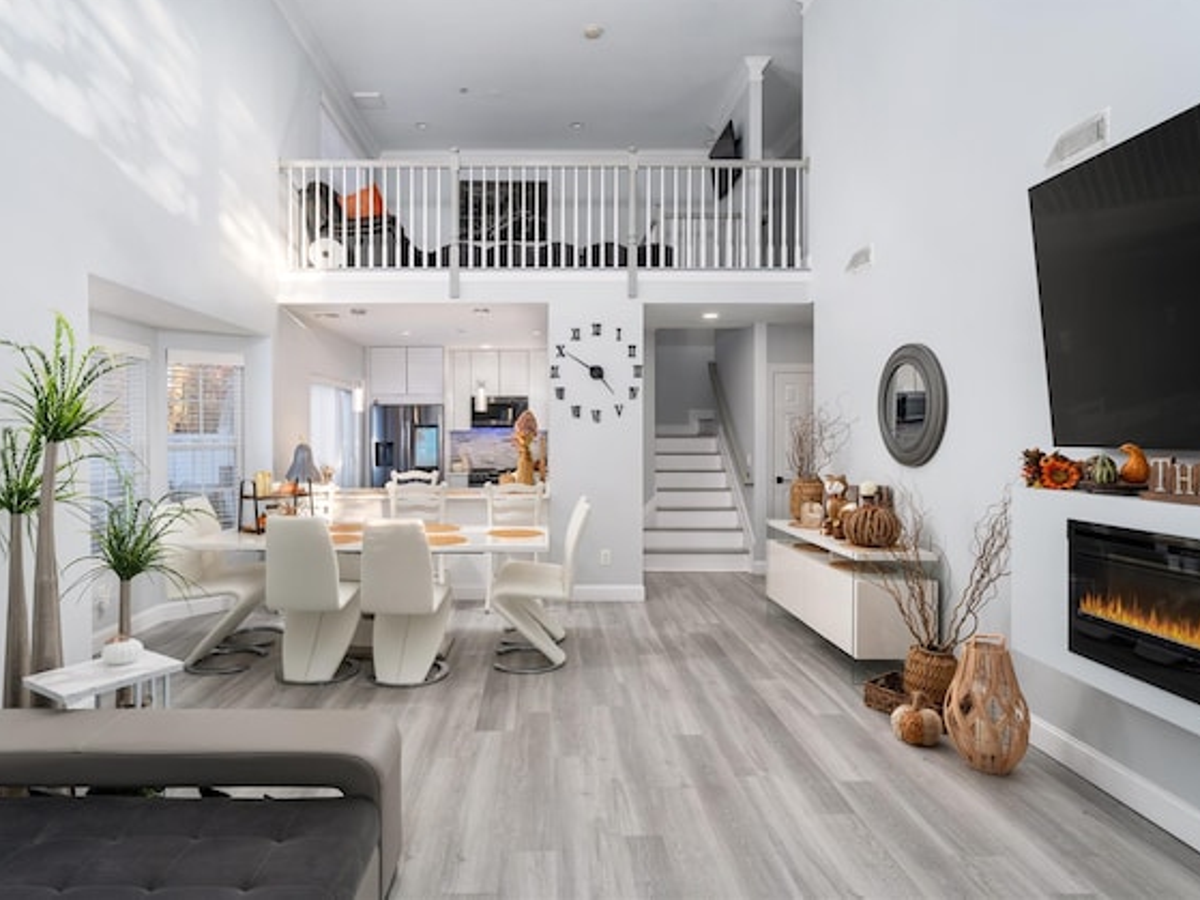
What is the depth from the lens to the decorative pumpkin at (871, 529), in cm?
394.3
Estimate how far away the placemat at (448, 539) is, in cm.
440.8
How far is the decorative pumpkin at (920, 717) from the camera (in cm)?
305.9
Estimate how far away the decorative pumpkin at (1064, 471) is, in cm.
263.7
